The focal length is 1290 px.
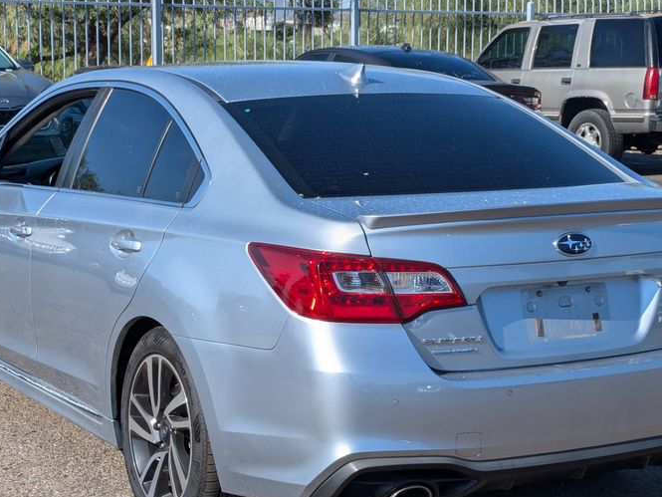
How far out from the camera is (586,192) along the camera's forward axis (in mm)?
4212

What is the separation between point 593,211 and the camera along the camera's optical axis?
401cm

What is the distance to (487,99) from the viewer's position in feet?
16.7

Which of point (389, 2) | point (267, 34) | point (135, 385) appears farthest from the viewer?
point (389, 2)

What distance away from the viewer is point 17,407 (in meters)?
5.97

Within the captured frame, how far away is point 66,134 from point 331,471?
242 cm

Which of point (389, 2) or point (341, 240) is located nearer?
point (341, 240)

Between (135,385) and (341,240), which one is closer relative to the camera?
(341,240)

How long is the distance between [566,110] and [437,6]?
703 centimetres

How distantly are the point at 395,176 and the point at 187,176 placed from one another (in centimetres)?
73

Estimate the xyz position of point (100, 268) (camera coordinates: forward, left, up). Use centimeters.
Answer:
(456, 82, -7)

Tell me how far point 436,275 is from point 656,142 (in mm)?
13645

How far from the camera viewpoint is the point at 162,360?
4.23m

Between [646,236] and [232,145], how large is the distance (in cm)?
137

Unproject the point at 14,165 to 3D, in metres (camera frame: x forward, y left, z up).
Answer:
(5.93, 1.45, 0.38)

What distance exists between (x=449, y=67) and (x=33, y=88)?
4.60 meters

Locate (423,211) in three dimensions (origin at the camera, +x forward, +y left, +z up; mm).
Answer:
(3848, -276, 110)

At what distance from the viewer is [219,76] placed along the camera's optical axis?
4867 mm

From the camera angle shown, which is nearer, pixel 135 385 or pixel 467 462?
pixel 467 462

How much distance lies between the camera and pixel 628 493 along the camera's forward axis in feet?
16.0

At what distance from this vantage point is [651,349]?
4.03 metres

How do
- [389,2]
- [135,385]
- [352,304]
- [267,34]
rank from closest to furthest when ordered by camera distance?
1. [352,304]
2. [135,385]
3. [267,34]
4. [389,2]

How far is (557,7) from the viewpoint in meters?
27.5
